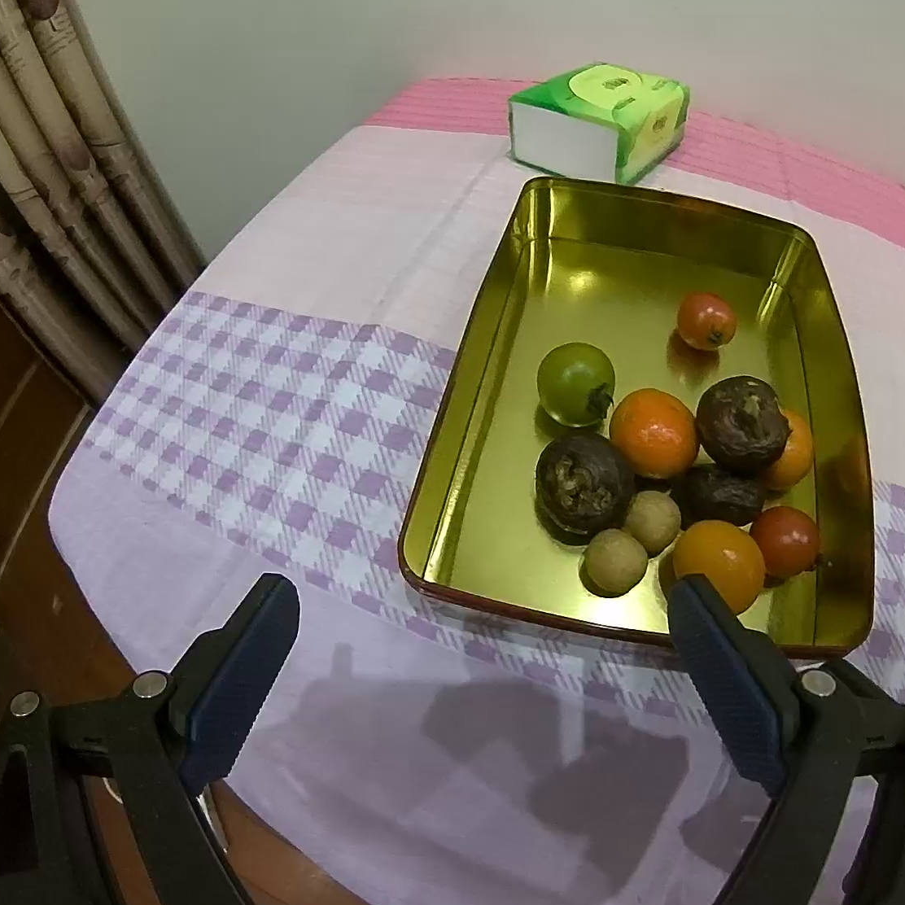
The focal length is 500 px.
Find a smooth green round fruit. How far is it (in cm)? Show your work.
Location: (574, 378)
Edges: (537, 384), (614, 384)
Span in pixels = 614 - 537 = 77 px
Actual span ≈ 3.4 cm
Depth = focal length * actual span / span in pixels = 500 * 3.4 / 77 = 22.1 cm
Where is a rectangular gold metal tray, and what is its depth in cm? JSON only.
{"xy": [596, 264], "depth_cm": 28.7}
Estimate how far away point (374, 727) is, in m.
0.17
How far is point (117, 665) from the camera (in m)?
0.67
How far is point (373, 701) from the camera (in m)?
0.18
